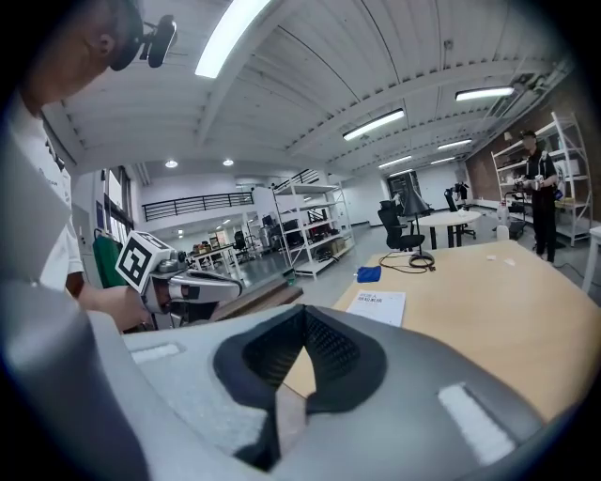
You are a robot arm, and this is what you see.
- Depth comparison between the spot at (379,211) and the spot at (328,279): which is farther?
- The spot at (328,279).
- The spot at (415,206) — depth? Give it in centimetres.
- Roughly 59 cm.
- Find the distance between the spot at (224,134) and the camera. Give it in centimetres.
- Roughly 189 cm.
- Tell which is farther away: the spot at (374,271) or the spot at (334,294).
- The spot at (334,294).
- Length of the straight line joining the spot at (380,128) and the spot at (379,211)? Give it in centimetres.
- Roughly 224 cm.
